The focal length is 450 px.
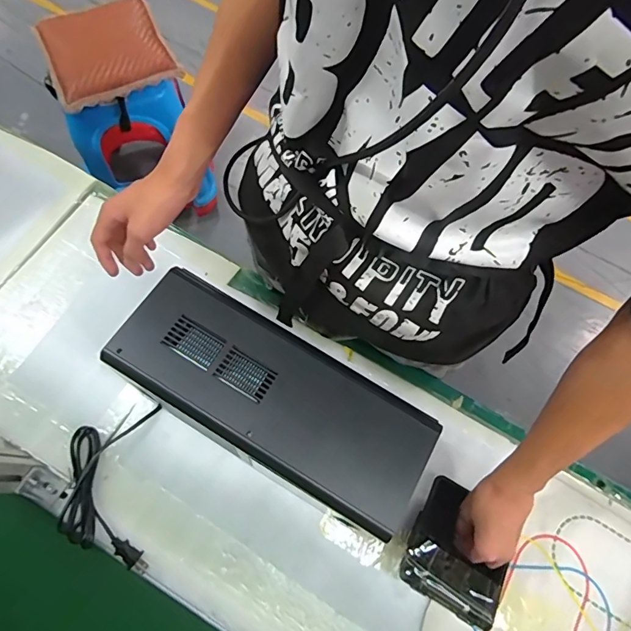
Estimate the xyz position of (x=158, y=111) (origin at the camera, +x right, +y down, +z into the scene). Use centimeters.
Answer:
(-41.6, -54.2, 120.2)

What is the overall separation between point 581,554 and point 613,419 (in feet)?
1.13

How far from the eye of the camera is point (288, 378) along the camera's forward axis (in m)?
0.49

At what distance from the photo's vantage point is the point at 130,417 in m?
0.64

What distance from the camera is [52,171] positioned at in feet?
2.58

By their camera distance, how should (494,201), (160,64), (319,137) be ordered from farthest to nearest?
(160,64) > (319,137) > (494,201)

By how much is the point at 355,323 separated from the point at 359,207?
6.33 inches

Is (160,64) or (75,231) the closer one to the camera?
(75,231)

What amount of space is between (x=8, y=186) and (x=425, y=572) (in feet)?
2.85

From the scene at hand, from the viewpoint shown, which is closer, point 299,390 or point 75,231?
point 299,390

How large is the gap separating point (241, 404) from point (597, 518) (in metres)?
0.54

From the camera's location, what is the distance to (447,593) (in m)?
0.54

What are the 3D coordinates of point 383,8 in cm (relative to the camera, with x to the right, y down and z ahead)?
(3.6, -16.1, 23.8)

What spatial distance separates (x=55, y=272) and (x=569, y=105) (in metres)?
0.72

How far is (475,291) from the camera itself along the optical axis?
1.263ft

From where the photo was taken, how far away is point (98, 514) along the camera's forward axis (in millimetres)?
582

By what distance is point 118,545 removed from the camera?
56.7 cm

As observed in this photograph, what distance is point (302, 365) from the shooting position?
0.50 m

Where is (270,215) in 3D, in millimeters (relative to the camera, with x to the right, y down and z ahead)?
(-45, -100, 455)

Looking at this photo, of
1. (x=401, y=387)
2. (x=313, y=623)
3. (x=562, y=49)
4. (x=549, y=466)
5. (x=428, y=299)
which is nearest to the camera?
(x=562, y=49)

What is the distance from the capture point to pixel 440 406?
0.71 metres

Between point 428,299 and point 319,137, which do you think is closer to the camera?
point 319,137

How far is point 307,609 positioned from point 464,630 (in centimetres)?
20.4
